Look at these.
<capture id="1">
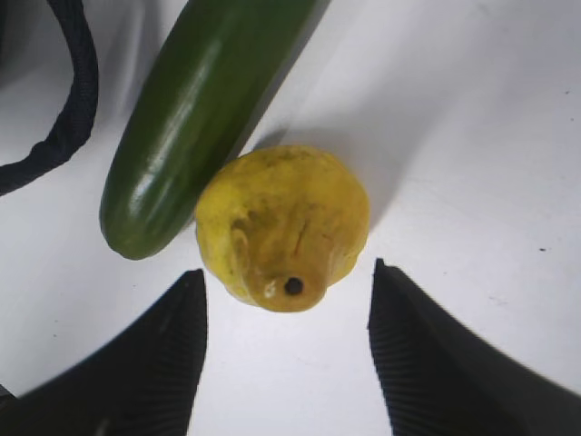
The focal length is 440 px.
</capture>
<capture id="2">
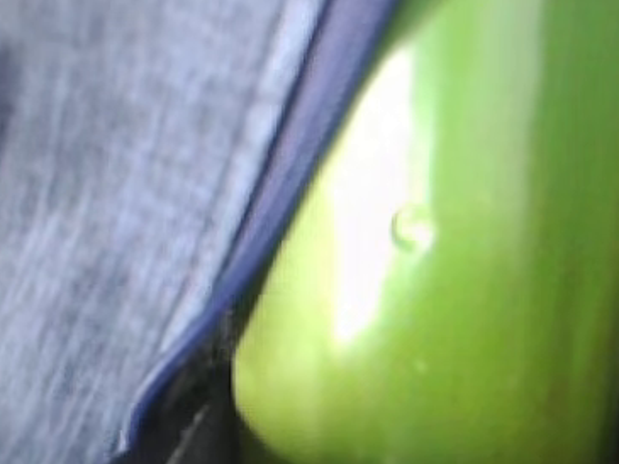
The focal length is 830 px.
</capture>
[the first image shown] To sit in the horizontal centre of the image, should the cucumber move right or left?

Right.

